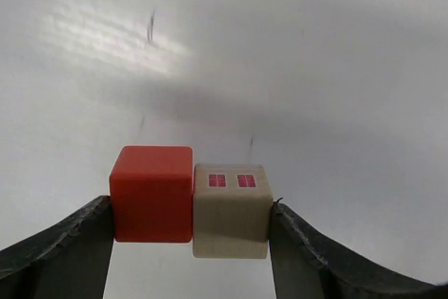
Operator: To set a sponge in the opposite half of the image from the red-orange cube at (x=151, y=178), should the robot put it in the left or right half?
Robot: right
Operator: Compared with panning left, does panning the camera right carry less or more chance of the red-orange cube at (x=151, y=178) blocking the middle of the view?
Robot: less
